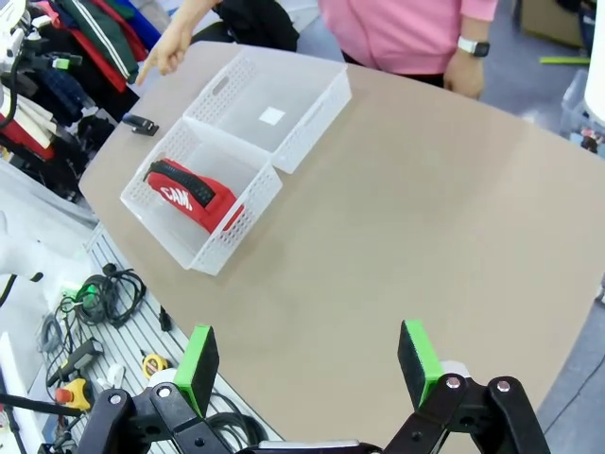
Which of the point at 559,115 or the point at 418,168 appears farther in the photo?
the point at 559,115

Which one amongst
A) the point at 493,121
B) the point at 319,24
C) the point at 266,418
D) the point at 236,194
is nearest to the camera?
the point at 266,418

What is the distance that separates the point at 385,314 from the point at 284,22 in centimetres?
212.9

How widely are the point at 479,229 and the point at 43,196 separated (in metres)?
2.340

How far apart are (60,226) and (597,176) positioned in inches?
90.85

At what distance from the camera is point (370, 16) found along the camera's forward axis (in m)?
0.574

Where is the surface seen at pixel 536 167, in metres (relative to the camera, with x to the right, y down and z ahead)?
(0.345, -0.097, 0.419)

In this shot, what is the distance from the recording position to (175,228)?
2.096 ft

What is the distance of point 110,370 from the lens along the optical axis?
713mm

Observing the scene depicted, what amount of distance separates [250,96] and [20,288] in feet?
5.595

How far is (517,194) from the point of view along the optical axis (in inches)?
16.49

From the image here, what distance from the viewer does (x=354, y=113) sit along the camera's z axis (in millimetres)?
585

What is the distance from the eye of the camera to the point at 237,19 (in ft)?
5.932

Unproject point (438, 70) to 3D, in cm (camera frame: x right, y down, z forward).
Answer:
(29.2, -35.2, 64.4)

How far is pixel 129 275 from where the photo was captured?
0.826 meters

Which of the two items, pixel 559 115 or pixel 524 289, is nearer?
pixel 524 289

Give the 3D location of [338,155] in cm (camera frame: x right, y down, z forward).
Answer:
(6.0, -13.0, 56.0)

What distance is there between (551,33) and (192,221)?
7.447 feet

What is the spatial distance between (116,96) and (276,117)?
5.257 feet

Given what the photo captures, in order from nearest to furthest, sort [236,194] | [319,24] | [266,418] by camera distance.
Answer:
[266,418] → [236,194] → [319,24]

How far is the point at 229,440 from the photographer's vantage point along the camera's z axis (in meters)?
0.547

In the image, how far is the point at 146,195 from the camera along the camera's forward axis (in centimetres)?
67.7

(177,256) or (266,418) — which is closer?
(266,418)
